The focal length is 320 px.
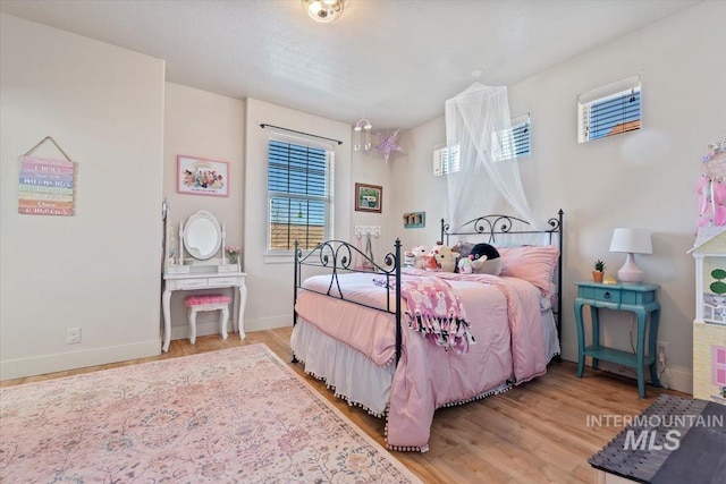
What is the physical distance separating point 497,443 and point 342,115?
4130mm

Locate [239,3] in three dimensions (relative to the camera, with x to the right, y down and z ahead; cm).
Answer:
(-92, -179, 240)

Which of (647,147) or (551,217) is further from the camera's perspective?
(551,217)

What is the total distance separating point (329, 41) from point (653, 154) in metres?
2.86

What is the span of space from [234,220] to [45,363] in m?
2.15

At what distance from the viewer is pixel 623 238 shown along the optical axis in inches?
97.3

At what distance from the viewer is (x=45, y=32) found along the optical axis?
107 inches

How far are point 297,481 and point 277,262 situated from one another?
303cm

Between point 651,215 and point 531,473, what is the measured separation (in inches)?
89.3

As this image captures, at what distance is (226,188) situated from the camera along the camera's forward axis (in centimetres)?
401

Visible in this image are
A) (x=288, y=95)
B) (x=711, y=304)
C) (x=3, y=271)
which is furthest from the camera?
(x=288, y=95)

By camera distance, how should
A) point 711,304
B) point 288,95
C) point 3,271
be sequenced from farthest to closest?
point 288,95 > point 3,271 > point 711,304

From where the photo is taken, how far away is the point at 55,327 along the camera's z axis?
9.02 ft

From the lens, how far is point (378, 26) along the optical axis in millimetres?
2613

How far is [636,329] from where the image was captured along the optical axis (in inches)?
103

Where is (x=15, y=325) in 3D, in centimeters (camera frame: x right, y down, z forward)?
(-284, 69, 261)

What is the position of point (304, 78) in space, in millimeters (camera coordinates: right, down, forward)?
(-641, -1792, 3504)

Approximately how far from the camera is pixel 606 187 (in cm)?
284

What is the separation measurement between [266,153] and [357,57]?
1.76 meters

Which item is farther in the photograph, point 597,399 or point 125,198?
point 125,198

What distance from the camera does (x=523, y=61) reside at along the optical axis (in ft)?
10.2

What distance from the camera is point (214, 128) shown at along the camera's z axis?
395 centimetres

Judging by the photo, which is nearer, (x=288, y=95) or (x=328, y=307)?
(x=328, y=307)
